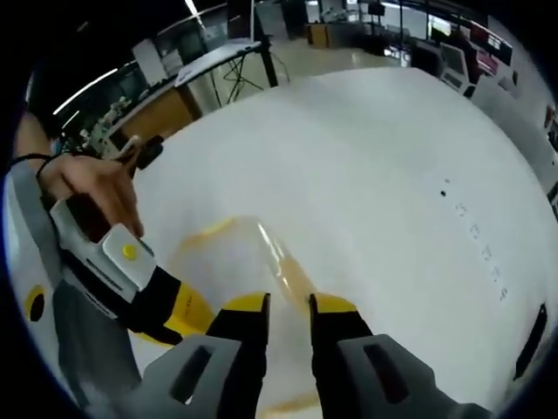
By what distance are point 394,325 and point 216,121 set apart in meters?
0.536

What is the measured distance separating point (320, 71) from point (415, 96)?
8.501 feet

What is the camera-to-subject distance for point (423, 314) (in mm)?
145

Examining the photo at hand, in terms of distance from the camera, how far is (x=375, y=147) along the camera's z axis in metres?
0.273

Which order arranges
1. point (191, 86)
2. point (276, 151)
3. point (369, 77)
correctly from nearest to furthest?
1. point (276, 151)
2. point (369, 77)
3. point (191, 86)

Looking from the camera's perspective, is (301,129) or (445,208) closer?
(445,208)

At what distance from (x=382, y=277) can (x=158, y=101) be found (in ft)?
6.612

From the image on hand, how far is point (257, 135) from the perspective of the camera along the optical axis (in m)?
0.340

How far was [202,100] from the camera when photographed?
1.713 meters

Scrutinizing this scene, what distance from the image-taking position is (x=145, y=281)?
6.7 centimetres

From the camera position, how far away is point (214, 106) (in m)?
1.827

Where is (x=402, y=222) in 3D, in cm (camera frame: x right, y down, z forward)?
(14.8, 1.2, 20.5)

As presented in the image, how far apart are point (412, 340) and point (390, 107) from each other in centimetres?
44.6

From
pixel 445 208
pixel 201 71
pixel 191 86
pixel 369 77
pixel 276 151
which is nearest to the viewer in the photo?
pixel 445 208

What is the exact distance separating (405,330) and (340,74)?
2.166ft

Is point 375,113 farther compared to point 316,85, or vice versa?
point 316,85

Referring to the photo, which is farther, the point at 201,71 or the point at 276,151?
the point at 201,71

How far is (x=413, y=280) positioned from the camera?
0.552 feet

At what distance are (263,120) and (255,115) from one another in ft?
0.127

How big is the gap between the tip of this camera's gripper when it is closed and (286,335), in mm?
89

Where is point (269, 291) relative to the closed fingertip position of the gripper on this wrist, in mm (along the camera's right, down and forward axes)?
(-31, 34, 69)

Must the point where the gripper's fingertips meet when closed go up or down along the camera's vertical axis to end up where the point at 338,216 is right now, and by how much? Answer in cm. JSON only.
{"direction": "up", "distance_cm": 5.0}

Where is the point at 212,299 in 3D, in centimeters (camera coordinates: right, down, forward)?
(-9.4, 11.0, 20.1)

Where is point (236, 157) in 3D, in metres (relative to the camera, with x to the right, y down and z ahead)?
(-0.092, -0.100, 0.318)

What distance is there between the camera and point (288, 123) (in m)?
0.343

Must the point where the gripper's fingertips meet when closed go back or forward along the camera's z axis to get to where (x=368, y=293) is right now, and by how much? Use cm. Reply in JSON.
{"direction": "forward", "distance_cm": 4.7}

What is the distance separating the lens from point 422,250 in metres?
0.182
